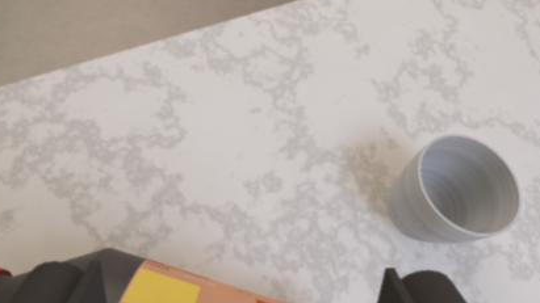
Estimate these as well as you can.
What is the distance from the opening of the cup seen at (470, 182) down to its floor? Around 1.7 in.
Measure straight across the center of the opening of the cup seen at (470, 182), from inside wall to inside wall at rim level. Around 1.9 in.
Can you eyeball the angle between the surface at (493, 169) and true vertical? Around 4°.
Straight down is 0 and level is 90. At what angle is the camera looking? Around 29°.
